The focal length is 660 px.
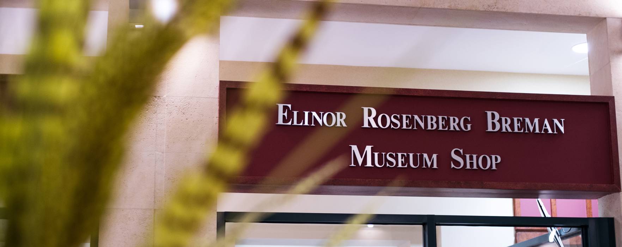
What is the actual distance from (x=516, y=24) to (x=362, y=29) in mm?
1595

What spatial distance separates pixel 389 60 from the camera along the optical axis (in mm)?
6684

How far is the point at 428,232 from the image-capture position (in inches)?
173

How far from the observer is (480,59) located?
22.6 ft

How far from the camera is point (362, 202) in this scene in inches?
257

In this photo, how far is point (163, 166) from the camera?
401 cm

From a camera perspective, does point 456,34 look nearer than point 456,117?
No

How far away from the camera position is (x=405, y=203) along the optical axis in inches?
267

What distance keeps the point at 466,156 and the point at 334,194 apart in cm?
93

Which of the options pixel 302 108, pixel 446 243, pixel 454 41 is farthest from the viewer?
pixel 454 41

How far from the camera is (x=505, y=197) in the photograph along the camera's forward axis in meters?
4.62

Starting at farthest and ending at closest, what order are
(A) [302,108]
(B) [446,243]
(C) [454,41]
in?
(C) [454,41] > (B) [446,243] > (A) [302,108]

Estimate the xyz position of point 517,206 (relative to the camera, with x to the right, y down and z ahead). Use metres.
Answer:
(2.25, 0.91, 7.24)

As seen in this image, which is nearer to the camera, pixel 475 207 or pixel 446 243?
pixel 446 243

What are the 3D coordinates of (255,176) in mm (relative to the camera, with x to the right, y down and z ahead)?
(-348, 331, 4156)

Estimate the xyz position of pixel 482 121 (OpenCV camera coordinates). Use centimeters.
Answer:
(116, -2, 448)

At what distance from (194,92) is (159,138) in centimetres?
36

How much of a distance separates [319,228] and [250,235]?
1.52 feet

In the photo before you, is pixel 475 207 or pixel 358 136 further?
pixel 475 207

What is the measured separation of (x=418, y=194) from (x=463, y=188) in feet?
1.16

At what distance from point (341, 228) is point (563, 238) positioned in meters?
5.17

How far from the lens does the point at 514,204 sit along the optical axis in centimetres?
721

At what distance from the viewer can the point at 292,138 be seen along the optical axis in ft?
13.9
